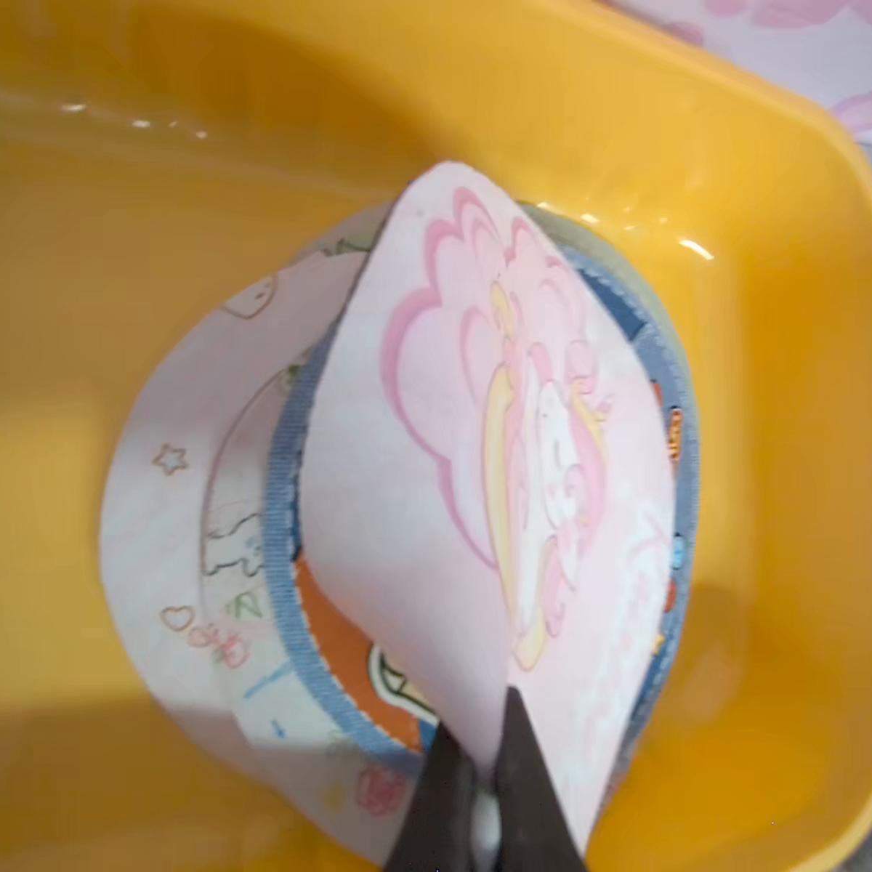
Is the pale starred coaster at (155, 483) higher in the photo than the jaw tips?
Yes.
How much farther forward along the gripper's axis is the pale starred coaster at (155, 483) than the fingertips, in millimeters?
Around 56 millimeters forward.
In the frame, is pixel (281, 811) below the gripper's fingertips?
Yes.
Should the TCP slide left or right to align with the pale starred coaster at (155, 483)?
For the pale starred coaster at (155, 483), it's left.
